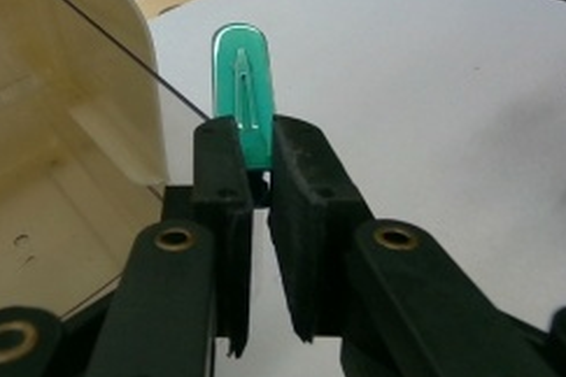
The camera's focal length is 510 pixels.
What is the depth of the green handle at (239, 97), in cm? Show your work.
Actual span ≈ 1.4 cm
Edge pixels: (215, 97), (271, 97)
Apparent span = 271 - 215 = 56 px
Depth = focal length * actual span / apparent span = 510 * 1.4 / 56 = 12.8 cm
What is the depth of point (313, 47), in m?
0.461
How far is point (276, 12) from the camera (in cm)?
51.3
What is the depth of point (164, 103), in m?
0.172
